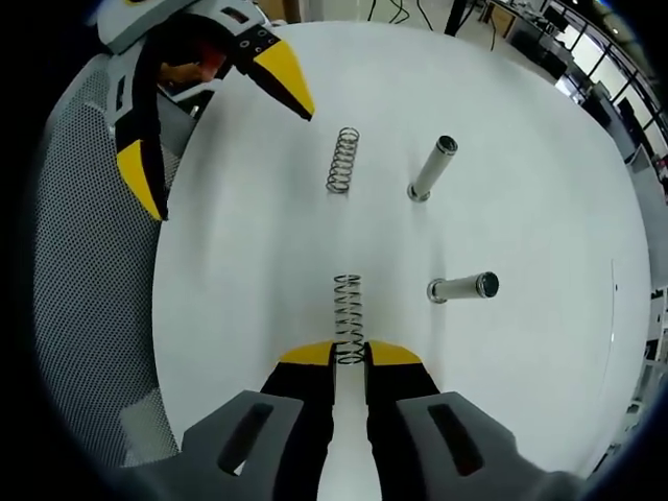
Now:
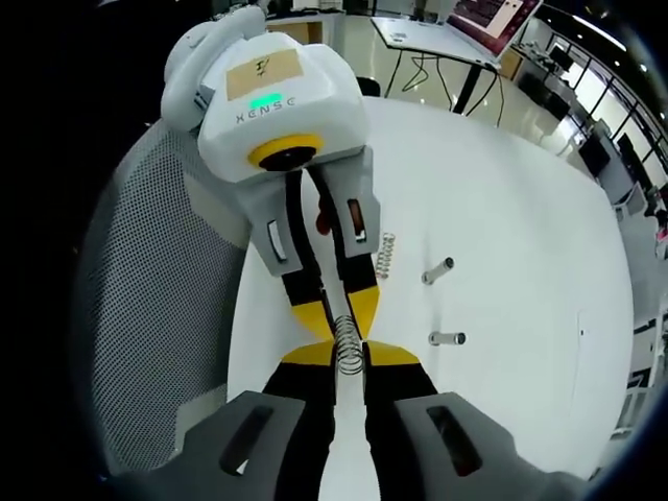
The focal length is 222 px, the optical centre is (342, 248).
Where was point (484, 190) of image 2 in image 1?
[483, 98]
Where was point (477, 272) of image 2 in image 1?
[492, 188]
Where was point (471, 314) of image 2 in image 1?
[491, 249]
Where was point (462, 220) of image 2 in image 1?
[460, 123]
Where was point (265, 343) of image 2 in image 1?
[182, 305]
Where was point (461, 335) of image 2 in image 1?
[490, 278]
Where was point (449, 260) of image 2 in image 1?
[445, 138]
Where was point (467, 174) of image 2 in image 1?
[458, 80]
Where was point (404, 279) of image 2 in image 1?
[378, 192]
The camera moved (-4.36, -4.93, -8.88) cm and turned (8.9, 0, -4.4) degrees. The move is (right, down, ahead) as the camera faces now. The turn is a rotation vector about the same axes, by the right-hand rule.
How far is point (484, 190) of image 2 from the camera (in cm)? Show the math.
In image 1: (483, 98)
Lens distortion: too large to triangulate
Estimated depth ≈ 30.6 cm
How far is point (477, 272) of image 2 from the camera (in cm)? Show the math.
In image 1: (492, 188)
Lens distortion: too large to triangulate
Estimated depth ≈ 25.2 cm
